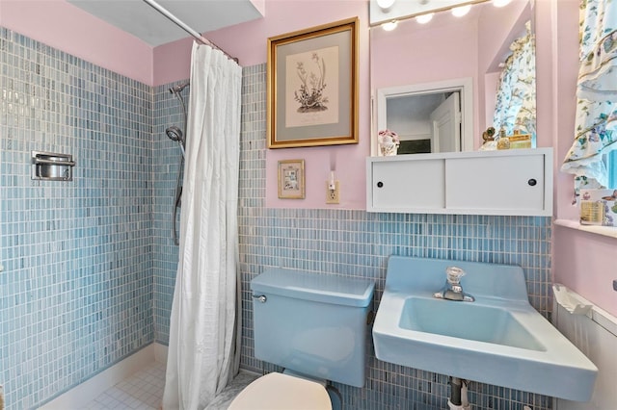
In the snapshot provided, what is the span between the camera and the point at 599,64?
735 millimetres

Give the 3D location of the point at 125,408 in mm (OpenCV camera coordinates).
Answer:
(-1016, 1134, 1503)

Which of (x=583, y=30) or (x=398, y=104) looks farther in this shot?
(x=398, y=104)

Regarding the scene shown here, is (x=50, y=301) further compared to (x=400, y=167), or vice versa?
(x=50, y=301)

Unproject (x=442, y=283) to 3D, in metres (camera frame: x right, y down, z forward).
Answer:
(0.59, 0.35, 1.20)

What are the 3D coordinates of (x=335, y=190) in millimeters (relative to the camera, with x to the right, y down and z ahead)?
(142, -77, 1398)

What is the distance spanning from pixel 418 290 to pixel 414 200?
0.41 meters

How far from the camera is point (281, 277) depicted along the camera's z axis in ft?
4.49

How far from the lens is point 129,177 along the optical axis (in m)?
1.78

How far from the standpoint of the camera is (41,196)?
135 centimetres

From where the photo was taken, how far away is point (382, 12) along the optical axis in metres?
1.28

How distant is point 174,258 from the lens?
1.87m

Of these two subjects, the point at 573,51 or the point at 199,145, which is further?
the point at 199,145

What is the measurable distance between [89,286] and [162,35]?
64.4 inches

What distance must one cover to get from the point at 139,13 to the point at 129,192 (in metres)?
1.07

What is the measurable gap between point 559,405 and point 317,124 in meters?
1.56

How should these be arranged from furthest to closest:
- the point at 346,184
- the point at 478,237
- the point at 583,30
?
the point at 346,184, the point at 478,237, the point at 583,30

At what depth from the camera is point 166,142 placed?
6.21 feet

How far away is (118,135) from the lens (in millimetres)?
1720

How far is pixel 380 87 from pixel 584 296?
112 centimetres

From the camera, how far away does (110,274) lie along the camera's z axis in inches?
65.4

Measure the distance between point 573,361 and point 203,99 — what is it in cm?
167

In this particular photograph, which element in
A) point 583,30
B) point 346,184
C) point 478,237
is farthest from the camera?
point 346,184
